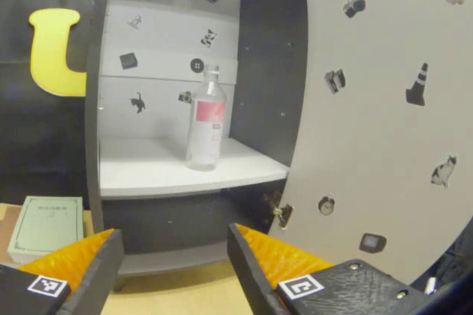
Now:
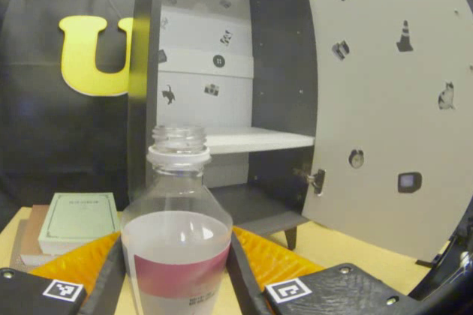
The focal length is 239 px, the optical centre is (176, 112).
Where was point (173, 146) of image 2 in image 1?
moved
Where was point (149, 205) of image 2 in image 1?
moved
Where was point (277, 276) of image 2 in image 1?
on the gripper
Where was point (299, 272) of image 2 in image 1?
on the gripper
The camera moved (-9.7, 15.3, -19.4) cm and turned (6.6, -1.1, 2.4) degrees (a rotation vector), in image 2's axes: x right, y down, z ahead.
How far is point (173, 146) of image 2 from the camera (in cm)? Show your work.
Match in image 1: it moved, so can't triangulate
Estimated depth ≈ 11.2 cm
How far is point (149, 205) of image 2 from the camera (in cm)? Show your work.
Match in image 1: it moved, so can't triangulate
Estimated depth ≈ 11.2 cm
